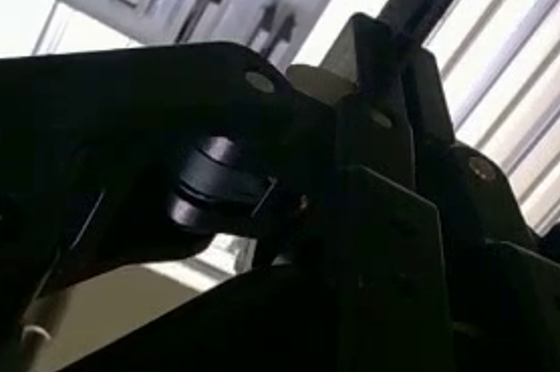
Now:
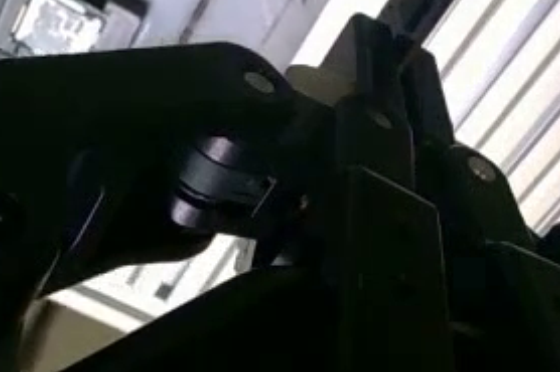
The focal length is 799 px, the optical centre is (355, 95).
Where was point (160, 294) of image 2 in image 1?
hidden
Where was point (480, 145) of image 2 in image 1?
[545, 64]
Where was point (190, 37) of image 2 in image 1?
out of view
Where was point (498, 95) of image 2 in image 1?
out of view
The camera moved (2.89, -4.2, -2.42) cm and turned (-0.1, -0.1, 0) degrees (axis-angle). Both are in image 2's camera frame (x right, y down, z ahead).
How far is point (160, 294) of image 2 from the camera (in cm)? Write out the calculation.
Match in image 1: hidden, so can't triangulate
Depth by eye ≈ 47.2 cm
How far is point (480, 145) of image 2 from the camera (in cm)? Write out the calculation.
Match in image 1: (545, 64)
Lens distortion: small
Without the rotation = (545, 64) rotated by (0.1, 0.1, 0) degrees = (546, 63)
Disparity in y = 63 - 145 = -82 px
Pixels from centre = 63 - 95 = -32 px
Depth = (focal length · move down - pixels from centre · move ahead) / disparity = (799 · (-4.2) - (-32) · (-2.42)) / (-82) = (-3355.8 - 77.44) / (-82) = -3433.24 / (-82) = 41.9 cm
